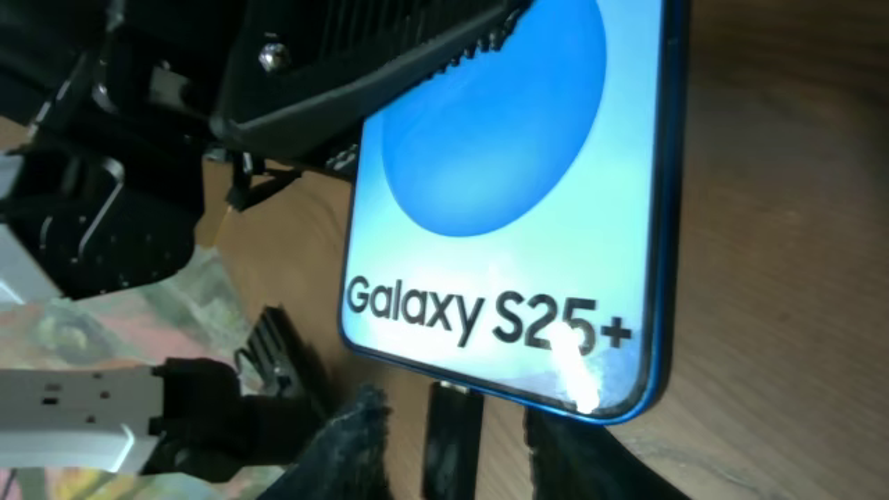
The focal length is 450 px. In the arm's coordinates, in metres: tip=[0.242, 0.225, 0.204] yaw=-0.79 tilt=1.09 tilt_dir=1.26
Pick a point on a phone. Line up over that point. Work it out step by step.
Phone: at (510, 272)
Going straight down, the gripper lands at: (439, 413)
Offset right in the image ≈ 0.028 m
Offset up in the image ≈ 0.020 m
Image right, in the arm's axes = (cos(yaw), sin(yaw)) = (cos(-0.79), sin(-0.79)) = (0.704, -0.710)
Image up, in the arm's axes = (-sin(yaw), cos(yaw)) = (0.710, 0.704)
Move = offset right × image right + offset up × image up = 0.028 × (0.704, -0.710) + 0.020 × (0.710, 0.704) = (0.034, -0.006) m
Target = tip + move = (0.242, 0.225) + (0.034, -0.006) = (0.276, 0.219) m
Distance to move = √(0.034² + (-0.006)²) = 0.035 m
Lined up to begin with (within 0.02 m)? 0.035 ≥ 0.02, so no
